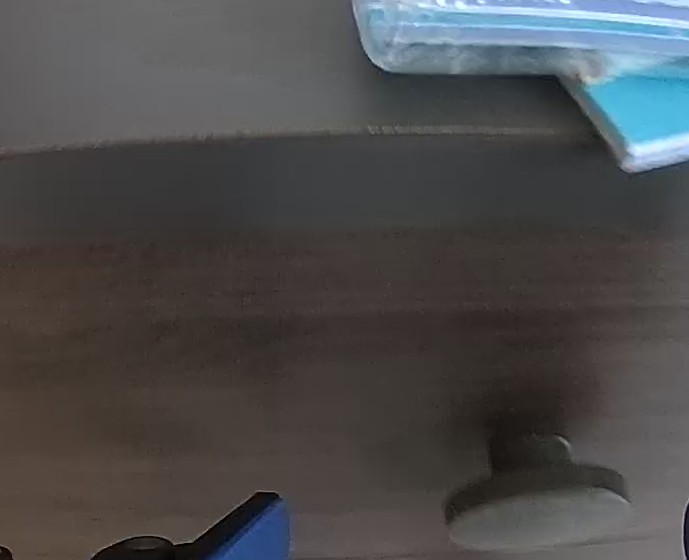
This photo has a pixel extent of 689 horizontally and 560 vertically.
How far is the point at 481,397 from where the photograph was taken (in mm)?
167

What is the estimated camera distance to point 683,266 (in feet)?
0.427

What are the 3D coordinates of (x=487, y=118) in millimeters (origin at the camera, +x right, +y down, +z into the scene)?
(20, -23, 105)

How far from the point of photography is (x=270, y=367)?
0.157 metres

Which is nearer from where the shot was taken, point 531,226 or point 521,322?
point 531,226

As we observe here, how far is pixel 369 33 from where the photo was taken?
0.347 ft

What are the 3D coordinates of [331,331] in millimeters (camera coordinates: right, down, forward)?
(-3, 10, 149)

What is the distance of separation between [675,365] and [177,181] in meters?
0.115

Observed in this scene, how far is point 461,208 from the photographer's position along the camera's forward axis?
119 millimetres

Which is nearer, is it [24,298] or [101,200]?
[101,200]

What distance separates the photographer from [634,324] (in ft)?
0.478

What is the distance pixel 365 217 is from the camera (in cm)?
12.1

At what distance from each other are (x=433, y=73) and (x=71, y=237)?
6.6 cm

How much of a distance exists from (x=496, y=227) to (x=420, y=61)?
32mm

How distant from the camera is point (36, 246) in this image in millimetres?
125

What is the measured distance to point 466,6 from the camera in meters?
0.099

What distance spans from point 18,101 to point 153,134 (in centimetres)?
2.7

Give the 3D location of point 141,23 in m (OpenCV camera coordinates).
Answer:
(-0.036, -0.044, 0.122)

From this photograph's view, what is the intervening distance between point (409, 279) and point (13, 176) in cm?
7.1
